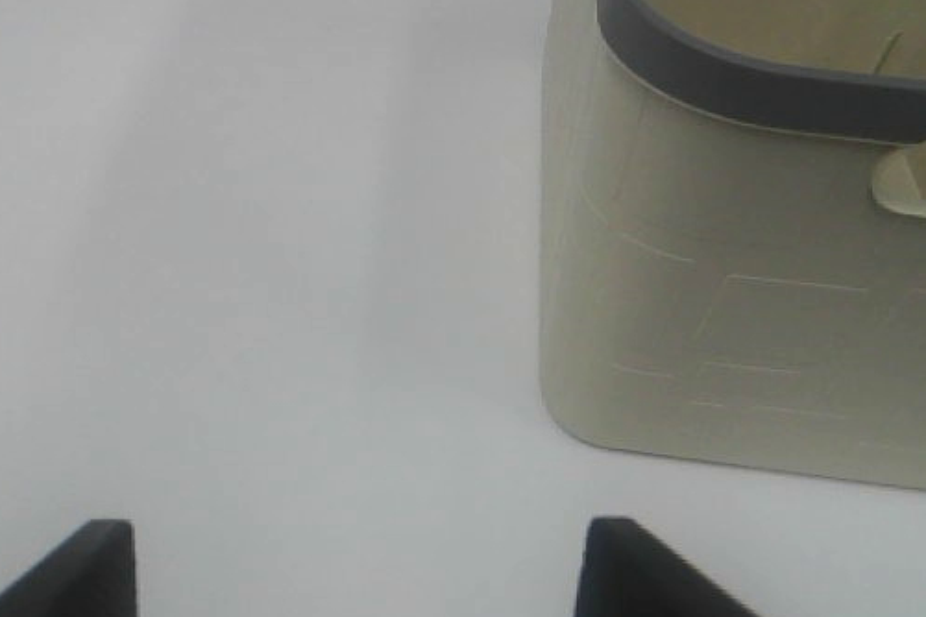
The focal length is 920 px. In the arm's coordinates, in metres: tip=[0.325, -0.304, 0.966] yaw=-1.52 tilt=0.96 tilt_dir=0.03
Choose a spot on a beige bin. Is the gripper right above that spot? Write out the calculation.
Beige bin: at (745, 237)
Where the gripper would land: below the image
Gap right in the image ~ 0.139 m
Gap up in the image ~ 0.163 m
Image right, in the arm's axes = (cos(yaw), sin(yaw)) = (cos(-1.52), sin(-1.52)) = (0.051, -0.999)
Image up, in the arm's axes = (-sin(yaw), cos(yaw)) = (0.999, 0.051)
Move = gap right * image right + gap up * image up = 0.139 * (0.051, -0.999) + 0.163 * (0.999, 0.051) = (0.170, -0.131) m
New position = tip + move = (0.325, -0.304) + (0.170, -0.131) = (0.495, -0.435) m
Length of the move = sqrt(0.170**2 + (-0.131)**2) = 0.215 m
Lined up (within 0.02 m)? 0.215 >= 0.02, so no
